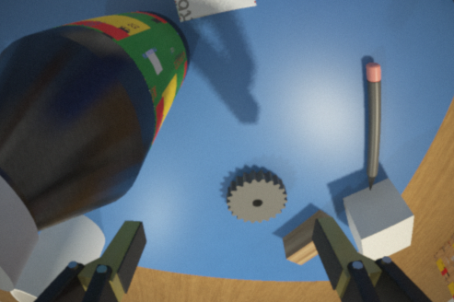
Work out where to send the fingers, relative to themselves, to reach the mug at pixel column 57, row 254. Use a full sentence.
To touch the mug at pixel column 57, row 254, the robot must shift its gripper 15.6 cm left, 6.6 cm down and 3.5 cm forward.
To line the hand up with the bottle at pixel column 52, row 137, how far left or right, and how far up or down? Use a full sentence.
In the wrist camera view, aligning the jaws with the bottle at pixel column 52, row 137 takes a move of 3.8 cm left and 7.2 cm up.
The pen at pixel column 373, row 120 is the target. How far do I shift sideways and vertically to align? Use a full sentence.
Lining the jaws up with the pen at pixel column 373, row 120 requires a translation of 10.6 cm right and 5.1 cm up.
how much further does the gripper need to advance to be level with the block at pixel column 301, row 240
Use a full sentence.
The along-axis distance from the fingertips to the block at pixel column 301, row 240 works out to 7.4 cm.
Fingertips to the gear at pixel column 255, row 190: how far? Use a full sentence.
From the end effector fingertips to the gear at pixel column 255, row 190 it is 7.0 cm.
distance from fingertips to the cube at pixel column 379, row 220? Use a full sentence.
From the end effector fingertips to the cube at pixel column 379, row 220 it is 13.6 cm.
